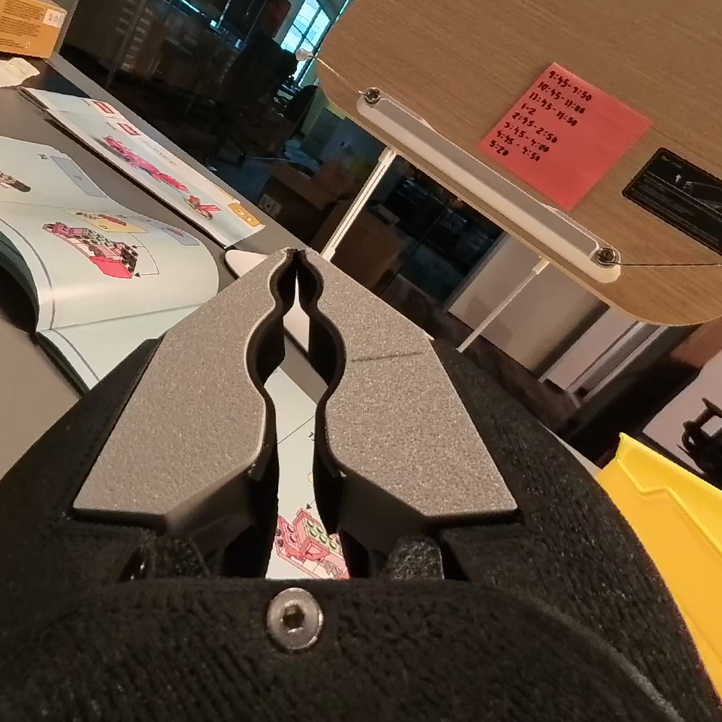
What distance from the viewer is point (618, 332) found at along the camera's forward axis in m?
3.838

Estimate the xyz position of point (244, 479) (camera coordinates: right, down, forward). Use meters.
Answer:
(-0.018, 0.017, 0.071)

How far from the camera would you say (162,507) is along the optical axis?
6.5 cm

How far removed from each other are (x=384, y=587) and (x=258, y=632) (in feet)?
0.048

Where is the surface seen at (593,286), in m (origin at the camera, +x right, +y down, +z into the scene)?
(0.147, -0.051, 0.323)

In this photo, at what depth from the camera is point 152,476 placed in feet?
0.226

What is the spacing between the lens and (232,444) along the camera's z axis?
0.245 ft

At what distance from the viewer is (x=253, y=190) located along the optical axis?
3277mm

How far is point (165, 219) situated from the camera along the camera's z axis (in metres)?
0.349

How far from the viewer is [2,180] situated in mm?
243

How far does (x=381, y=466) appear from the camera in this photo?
0.075 metres

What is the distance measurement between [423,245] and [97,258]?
4.258m

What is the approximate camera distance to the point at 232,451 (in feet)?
0.242

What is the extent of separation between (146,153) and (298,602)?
48.1cm

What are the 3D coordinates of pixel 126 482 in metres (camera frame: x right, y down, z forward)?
(-0.035, 0.018, 0.068)

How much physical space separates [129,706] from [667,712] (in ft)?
0.171
